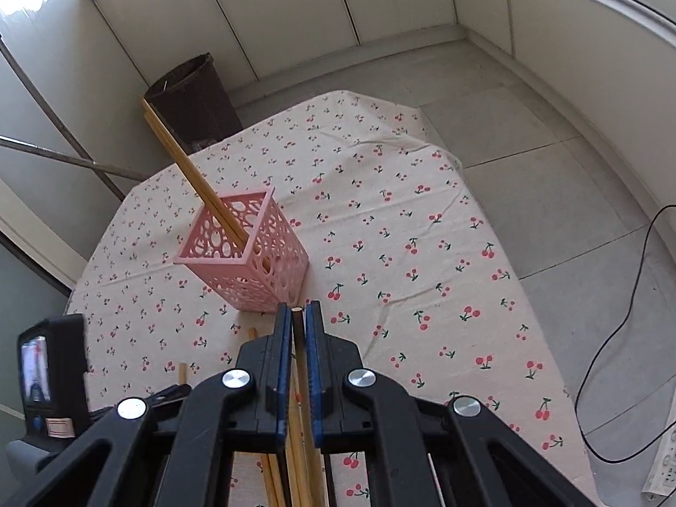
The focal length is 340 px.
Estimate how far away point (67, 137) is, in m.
0.617
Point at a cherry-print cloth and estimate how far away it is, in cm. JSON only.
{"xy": [411, 276], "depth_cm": 29.3}
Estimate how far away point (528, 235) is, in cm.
52.6
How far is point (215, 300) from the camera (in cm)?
36.2
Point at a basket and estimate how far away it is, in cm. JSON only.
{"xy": [257, 278], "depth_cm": 26.5}
